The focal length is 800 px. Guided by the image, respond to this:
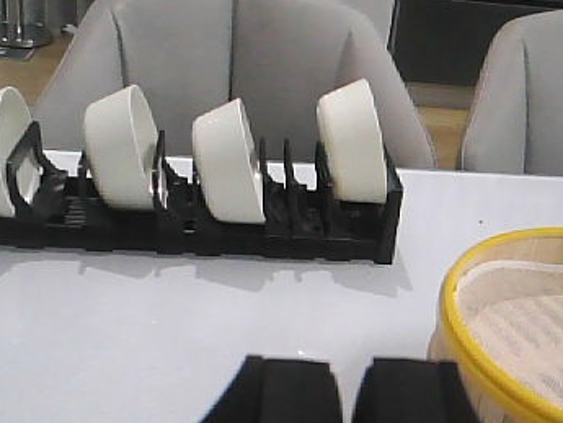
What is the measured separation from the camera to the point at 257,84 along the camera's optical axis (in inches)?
41.40

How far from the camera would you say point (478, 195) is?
2.949 ft

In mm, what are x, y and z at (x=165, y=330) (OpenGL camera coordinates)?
(-89, -92, -628)

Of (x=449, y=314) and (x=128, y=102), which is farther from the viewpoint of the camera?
(x=128, y=102)

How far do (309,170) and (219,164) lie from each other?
0.803 ft

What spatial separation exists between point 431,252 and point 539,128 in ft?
1.34

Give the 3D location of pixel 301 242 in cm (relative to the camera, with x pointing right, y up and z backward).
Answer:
(1.8, -2.8, -73.2)

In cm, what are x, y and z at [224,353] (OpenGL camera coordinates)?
(-4.3, -10.7, -60.4)

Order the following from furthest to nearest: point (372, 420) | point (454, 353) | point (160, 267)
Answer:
point (160, 267), point (454, 353), point (372, 420)

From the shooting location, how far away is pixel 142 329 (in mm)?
628

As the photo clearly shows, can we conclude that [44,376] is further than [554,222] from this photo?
No

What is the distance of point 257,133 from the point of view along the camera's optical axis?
41.58 inches

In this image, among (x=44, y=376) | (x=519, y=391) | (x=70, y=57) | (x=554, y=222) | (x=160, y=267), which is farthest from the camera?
(x=70, y=57)

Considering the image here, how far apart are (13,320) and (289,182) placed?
0.30 m

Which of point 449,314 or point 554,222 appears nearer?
point 449,314

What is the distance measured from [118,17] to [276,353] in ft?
1.84

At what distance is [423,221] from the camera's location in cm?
83.0

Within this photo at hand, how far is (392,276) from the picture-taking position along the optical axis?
28.49 inches

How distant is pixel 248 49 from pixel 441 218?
37.0 centimetres

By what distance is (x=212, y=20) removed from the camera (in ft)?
3.42

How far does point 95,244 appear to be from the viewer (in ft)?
2.37

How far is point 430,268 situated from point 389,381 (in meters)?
0.65

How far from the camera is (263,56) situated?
1047mm
